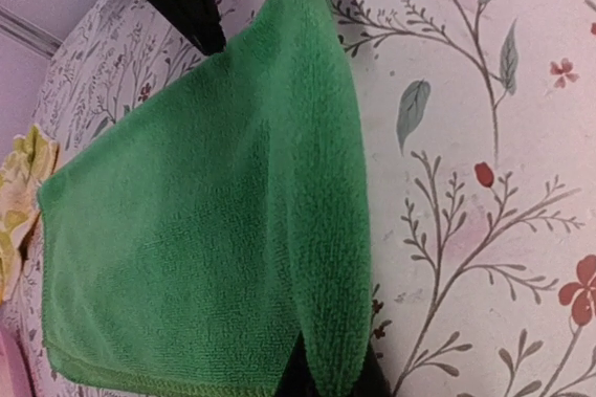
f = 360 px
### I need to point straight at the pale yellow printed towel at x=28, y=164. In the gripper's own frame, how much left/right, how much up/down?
Go 0.368m left and 0.061m down.

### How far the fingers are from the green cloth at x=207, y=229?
0.073m away.

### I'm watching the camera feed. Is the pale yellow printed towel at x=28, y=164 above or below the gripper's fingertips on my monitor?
In the image, the pale yellow printed towel at x=28, y=164 is above the gripper's fingertips.

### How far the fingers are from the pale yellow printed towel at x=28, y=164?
0.436m away.

